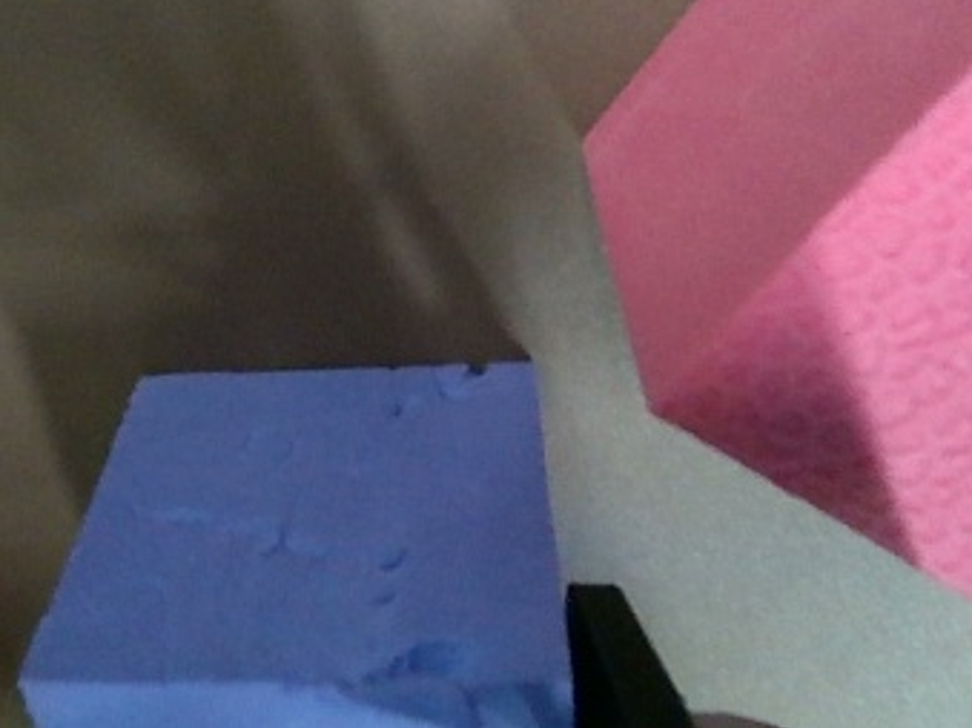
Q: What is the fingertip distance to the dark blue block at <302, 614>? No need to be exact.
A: roughly 0.04 m
